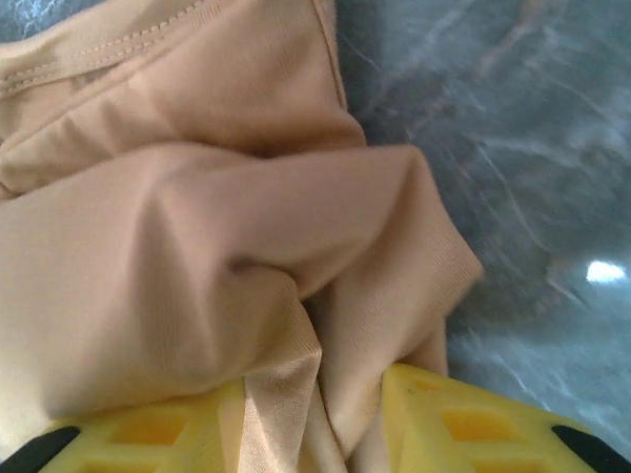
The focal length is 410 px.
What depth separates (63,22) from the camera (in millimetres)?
95

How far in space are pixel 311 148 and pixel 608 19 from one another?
0.169ft

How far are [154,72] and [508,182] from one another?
74mm

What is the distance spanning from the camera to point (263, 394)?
0.292ft

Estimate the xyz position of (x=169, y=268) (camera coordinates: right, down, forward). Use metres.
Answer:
(-0.026, 0.006, 0.073)

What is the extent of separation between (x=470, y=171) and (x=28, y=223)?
0.302 feet

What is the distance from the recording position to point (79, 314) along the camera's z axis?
0.074m

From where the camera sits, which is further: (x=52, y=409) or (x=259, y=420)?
(x=259, y=420)

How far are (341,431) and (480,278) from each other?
4.8 centimetres

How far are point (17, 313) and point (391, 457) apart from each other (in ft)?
0.262

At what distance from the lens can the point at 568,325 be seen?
0.086 meters

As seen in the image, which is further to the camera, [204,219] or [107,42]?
[107,42]

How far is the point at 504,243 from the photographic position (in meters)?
0.083

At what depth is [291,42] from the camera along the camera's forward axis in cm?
7.5

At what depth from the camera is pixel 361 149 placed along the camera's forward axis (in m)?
0.076

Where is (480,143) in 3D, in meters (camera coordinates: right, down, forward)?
(0.030, -0.017, 0.076)

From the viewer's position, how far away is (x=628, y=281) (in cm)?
7.6

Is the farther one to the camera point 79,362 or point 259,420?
point 259,420

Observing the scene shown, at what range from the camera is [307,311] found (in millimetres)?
90

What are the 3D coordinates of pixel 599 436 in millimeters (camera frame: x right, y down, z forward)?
(66, 46, 96)

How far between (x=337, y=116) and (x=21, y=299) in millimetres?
71
